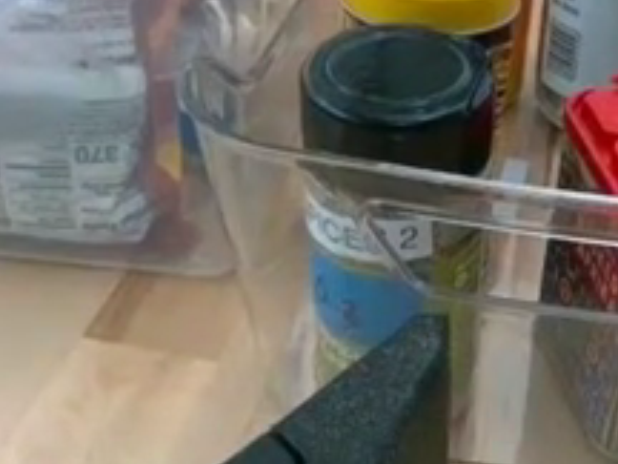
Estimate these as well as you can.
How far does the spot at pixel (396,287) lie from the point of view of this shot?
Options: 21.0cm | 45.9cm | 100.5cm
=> 21.0cm
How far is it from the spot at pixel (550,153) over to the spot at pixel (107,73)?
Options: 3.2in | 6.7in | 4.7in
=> 6.7in
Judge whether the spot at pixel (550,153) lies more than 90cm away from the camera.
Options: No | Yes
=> No
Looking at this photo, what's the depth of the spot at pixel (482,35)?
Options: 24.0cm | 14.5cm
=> 24.0cm
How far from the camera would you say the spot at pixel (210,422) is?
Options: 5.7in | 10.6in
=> 10.6in
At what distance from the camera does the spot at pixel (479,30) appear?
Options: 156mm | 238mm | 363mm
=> 238mm
